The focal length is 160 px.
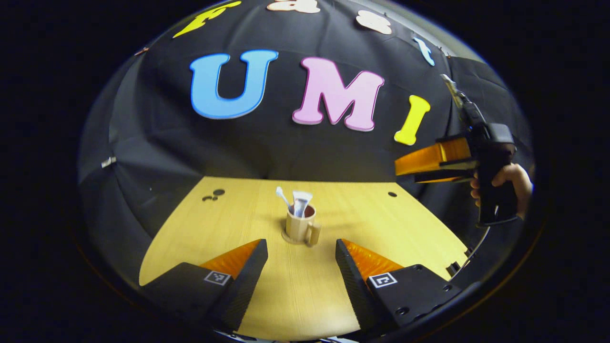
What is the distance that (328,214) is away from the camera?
0.527m

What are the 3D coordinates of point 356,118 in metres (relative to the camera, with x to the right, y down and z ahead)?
(0.215, -0.262, 0.561)

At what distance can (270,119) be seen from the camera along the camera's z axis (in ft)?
1.696

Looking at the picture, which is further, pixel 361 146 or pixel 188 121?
pixel 361 146

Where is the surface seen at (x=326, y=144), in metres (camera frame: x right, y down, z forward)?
(0.093, -0.147, 0.616)

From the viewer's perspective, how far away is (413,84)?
472mm

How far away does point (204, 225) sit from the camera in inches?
14.98

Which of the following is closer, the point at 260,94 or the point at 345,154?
the point at 260,94

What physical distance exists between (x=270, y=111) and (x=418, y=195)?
111.6 centimetres

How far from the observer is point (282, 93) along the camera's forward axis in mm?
464

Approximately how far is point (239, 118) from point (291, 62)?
0.999 ft

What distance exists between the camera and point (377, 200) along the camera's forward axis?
25.31 inches

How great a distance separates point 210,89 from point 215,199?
468 millimetres

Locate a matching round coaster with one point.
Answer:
[287, 237]

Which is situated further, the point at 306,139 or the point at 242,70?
the point at 306,139

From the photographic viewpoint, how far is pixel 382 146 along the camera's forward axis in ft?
2.122

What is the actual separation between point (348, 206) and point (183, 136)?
758 millimetres

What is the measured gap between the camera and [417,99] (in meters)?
0.509
